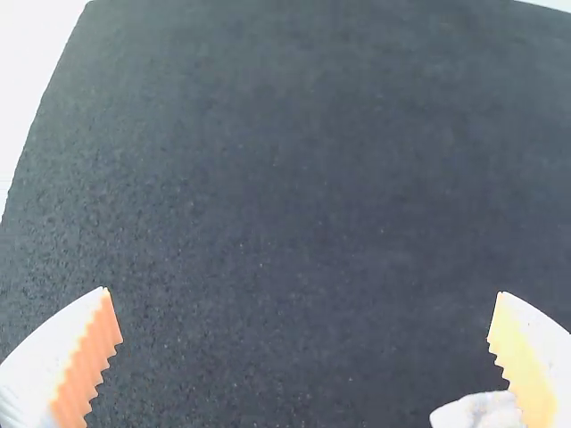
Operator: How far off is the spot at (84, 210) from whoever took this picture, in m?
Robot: Approximately 0.360 m
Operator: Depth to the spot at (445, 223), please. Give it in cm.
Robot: Approximately 37.8 cm
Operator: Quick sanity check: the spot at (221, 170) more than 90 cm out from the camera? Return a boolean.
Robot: False
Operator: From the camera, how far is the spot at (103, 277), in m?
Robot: Approximately 0.326 m
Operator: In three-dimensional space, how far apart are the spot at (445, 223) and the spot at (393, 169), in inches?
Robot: Approximately 2.6 in
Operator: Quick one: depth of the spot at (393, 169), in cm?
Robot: Approximately 40.8 cm
